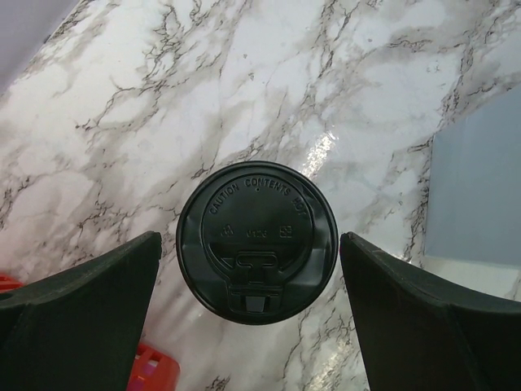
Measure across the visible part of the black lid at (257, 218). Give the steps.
Actual size ≈ 8.5 cm
Edges: (257, 161), (257, 323)
Apparent size = 323 - 161 = 162 px
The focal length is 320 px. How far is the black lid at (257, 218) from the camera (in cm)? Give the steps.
Depth = focal length · actual size / apparent size = 320 · 8.5 / 162 = 16.8 cm
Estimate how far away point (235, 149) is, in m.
0.29
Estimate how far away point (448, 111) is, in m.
0.30
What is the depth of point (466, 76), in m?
0.30
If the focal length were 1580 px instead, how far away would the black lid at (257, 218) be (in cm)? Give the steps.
Depth = focal length · actual size / apparent size = 1580 · 8.5 / 162 = 82.9 cm
